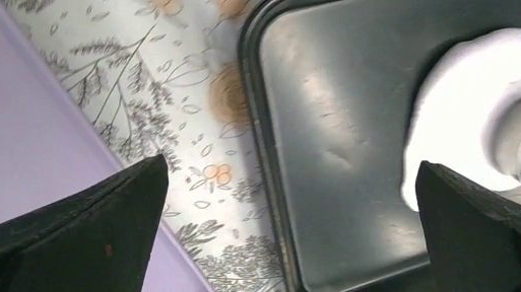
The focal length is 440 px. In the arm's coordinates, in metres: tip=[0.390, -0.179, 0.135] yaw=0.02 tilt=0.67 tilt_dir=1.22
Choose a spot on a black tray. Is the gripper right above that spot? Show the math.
Black tray: pixel (348, 37)
Where the gripper would land: (245, 109)
Offset right in the image ~ 0.069 m
Offset up in the image ~ 0.037 m
Image right, in the arm's axes = (cos(yaw), sin(yaw)) = (cos(0.02), sin(0.02)) = (1.000, 0.020)
Image up, in the arm's axes = (-sin(yaw), cos(yaw)) = (-0.020, 1.000)
Move = offset right * image right + offset up * image up = 0.069 * (1.000, 0.020) + 0.037 * (-0.020, 1.000) = (0.068, 0.038) m
Goal = tip + move = (0.390, -0.179) + (0.068, 0.038) = (0.458, -0.141) m
Length of the move = sqrt(0.068**2 + 0.038**2) = 0.078 m
Lined up (within 0.02 m)? 0.078 >= 0.02, so no
